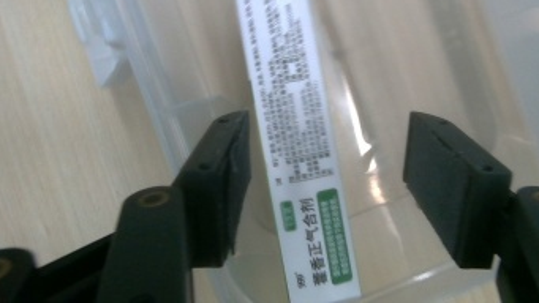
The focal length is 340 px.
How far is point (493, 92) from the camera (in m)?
0.238
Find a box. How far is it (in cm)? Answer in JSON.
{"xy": [291, 120], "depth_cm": 13.1}
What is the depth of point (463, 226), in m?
0.074
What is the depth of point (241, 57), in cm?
22.5
